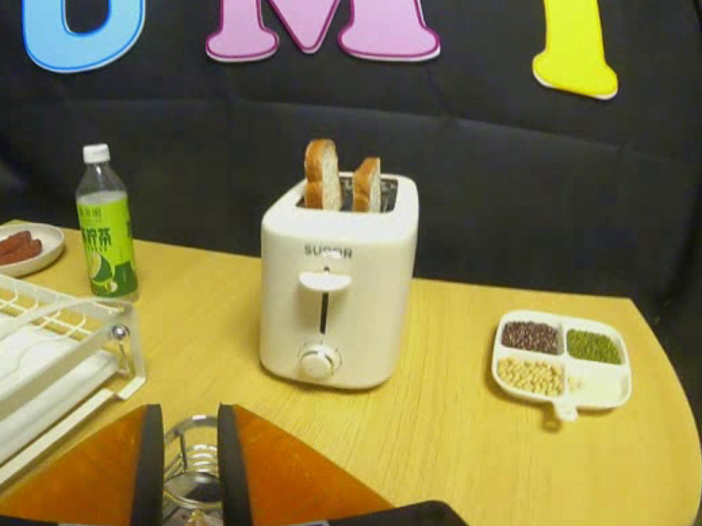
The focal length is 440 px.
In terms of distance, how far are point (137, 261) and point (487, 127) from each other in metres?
0.556

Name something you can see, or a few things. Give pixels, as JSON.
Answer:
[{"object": "wire basket", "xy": [190, 475]}]

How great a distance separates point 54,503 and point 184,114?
2.195 feet

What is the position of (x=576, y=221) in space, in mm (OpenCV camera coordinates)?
(375, -65, 646)

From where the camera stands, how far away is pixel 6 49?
0.570 metres

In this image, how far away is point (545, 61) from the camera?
0.551 m

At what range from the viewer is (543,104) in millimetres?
579

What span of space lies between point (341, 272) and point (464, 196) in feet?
1.309

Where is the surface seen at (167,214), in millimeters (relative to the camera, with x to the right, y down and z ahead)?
(-306, -94, 693)

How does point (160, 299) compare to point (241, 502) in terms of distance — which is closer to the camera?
point (241, 502)

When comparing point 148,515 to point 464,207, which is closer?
point 148,515

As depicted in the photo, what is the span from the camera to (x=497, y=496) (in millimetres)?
254

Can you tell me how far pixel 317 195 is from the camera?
0.364 m

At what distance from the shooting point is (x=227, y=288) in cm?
52.8

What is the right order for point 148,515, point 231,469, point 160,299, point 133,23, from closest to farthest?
point 148,515
point 231,469
point 160,299
point 133,23

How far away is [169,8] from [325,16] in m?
0.249

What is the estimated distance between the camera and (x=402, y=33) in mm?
547

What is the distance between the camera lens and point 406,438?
0.311 metres
